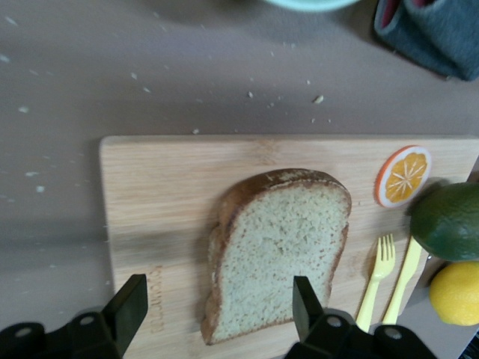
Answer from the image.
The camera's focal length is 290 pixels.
Q1. Position of the slice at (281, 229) w.r.t. the fingertips, camera axes x forward, y right, z down, in centimeters.
A1. (4.2, 3.9, -2.5)

